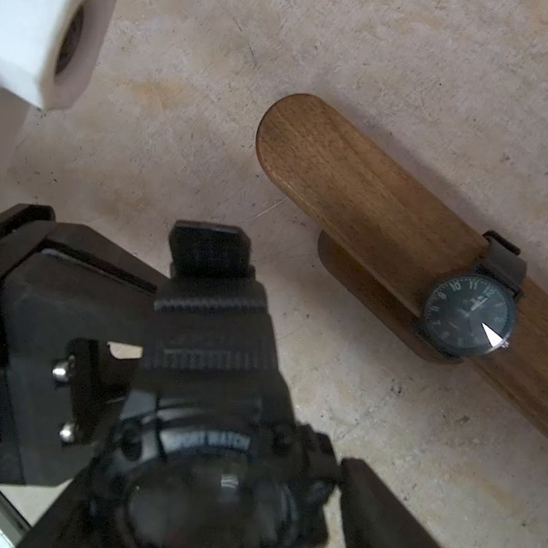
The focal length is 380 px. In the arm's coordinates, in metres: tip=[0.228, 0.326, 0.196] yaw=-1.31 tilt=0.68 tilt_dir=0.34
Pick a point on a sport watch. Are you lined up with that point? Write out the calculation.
Sport watch: pixel (200, 508)
Where the gripper would land if lowered vertically: (221, 495)
Gap right in the image ~ -0.002 m
Gap up in the image ~ 0.004 m
Image right, in the arm's axes = (cos(yaw), sin(yaw)) = (cos(-1.31), sin(-1.31)) = (0.258, -0.966)
Image up, in the arm's axes = (-sin(yaw), cos(yaw)) = (0.966, 0.258)
Move = gap right * image right + gap up * image up = -0.002 * (0.258, -0.966) + 0.004 * (0.966, 0.258) = (0.003, 0.003) m
Target = tip + move = (0.228, 0.326) + (0.003, 0.003) = (0.231, 0.329) m
Distance to move = sqrt(0.003**2 + 0.003**2) = 0.004 m
Lined up (within 0.02 m)? 0.004 < 0.02, so yes
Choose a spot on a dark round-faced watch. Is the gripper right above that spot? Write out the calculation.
Dark round-faced watch: pixel (466, 312)
Where the gripper would land if lowered vertically: (221, 495)
Gap right in the image ~ 0.116 m
Gap up in the image ~ 0.056 m
Image right, in the arm's axes = (cos(yaw), sin(yaw)) = (cos(-1.31), sin(-1.31)) = (0.258, -0.966)
Image up, in the arm's axes = (-sin(yaw), cos(yaw)) = (0.966, 0.258)
Move = gap right * image right + gap up * image up = 0.116 * (0.258, -0.966) + 0.056 * (0.966, 0.258) = (0.084, -0.098) m
Target = tip + move = (0.228, 0.326) + (0.084, -0.098) = (0.312, 0.228) m
Distance to move = sqrt(0.084**2 + (-0.098)**2) = 0.129 m
Lined up (within 0.02 m)? 0.129 >= 0.02, so no
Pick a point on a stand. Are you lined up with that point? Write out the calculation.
Stand: pixel (377, 199)
Where the gripper would land if lowered vertically: (221, 495)
Gap right in the image ~ 0.078 m
Gap up in the image ~ 0.113 m
Image right, in the arm's axes = (cos(yaw), sin(yaw)) = (cos(-1.31), sin(-1.31)) = (0.258, -0.966)
Image up, in the arm's axes = (-sin(yaw), cos(yaw)) = (0.966, 0.258)
Move = gap right * image right + gap up * image up = 0.078 * (0.258, -0.966) + 0.113 * (0.966, 0.258) = (0.129, -0.046) m
Target = tip + move = (0.228, 0.326) + (0.129, -0.046) = (0.357, 0.280) m
Distance to move = sqrt(0.129**2 + (-0.046)**2) = 0.137 m
Lined up (within 0.02 m)? 0.137 >= 0.02, so no
